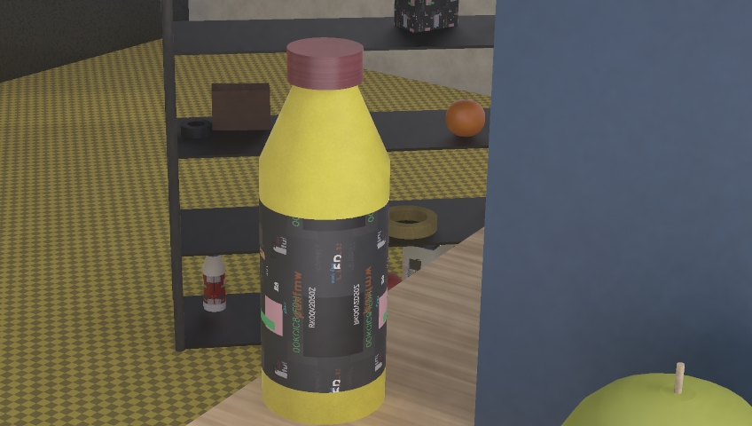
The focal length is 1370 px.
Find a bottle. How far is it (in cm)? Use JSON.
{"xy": [324, 242], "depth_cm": 53.7}
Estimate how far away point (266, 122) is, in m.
2.572
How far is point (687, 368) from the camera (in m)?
0.514
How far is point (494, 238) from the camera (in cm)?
53.4
